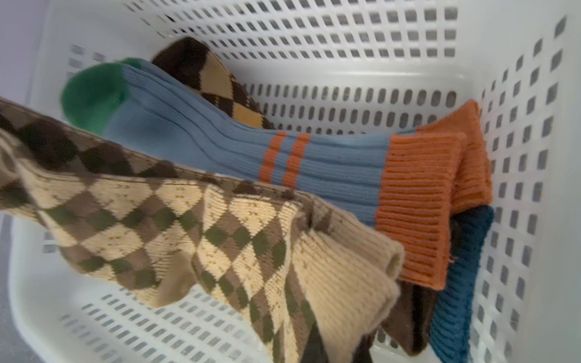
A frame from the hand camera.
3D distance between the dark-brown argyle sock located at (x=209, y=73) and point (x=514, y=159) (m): 0.23
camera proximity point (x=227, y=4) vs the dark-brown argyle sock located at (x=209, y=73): point (x=227, y=4)
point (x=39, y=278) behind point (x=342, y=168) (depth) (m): 0.08
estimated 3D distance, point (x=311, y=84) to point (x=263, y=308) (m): 0.16
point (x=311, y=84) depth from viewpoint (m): 0.22
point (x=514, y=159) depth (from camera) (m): 0.10
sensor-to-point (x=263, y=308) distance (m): 0.12
